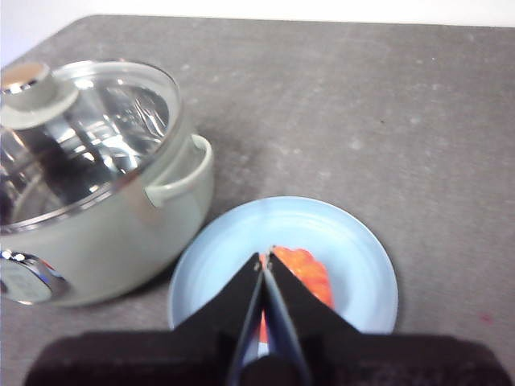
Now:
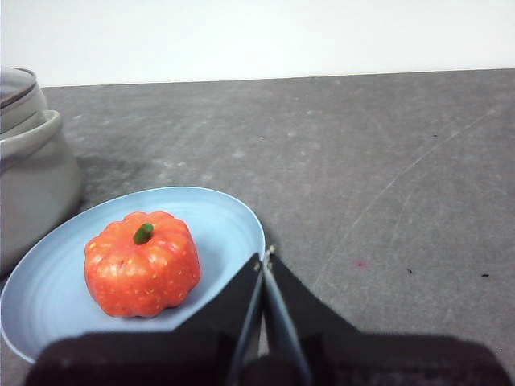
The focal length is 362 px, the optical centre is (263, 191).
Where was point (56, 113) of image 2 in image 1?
[208, 147]
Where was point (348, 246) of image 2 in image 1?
[475, 294]
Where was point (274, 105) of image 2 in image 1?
[394, 70]
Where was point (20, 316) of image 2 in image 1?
hidden
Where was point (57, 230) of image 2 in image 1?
[202, 235]
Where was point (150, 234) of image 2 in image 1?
hidden
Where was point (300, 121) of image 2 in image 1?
[425, 100]
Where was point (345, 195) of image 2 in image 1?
[475, 224]
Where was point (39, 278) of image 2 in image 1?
[192, 282]
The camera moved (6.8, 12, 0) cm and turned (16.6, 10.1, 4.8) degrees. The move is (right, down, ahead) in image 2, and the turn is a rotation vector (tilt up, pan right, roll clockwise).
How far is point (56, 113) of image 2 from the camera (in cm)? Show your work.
In image 1: (208, 147)
Lens distortion: small
Without the rotation = (208, 147) rotated by (-16.6, -10.1, -4.8) degrees = (140, 261)
Parallax in y = 261 − 113 = 148 px
Pixels from centre = 261 − 191 = 70 px
Depth = (focal length × move down − pixels from centre × move ahead) / parallax = (362 × 12 − 70 × 0) / 148 = (4344 − 0) / 148 = 4344 / 148 = 29.4 cm
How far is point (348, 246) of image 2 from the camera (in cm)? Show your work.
In image 1: (475, 294)
Lens distortion: small
Without the rotation = (475, 294) rotated by (-16.6, -10.1, -4.8) degrees = (428, 388)
Parallax in y = 388 − 246 = 142 px
Pixels from centre = 388 − 191 = 197 px
Depth = (focal length × move down − pixels from centre × move ahead) / parallax = (362 × 12 − 197 × 0) / 142 = (4344 − 0) / 142 = 4344 / 142 = 30.6 cm
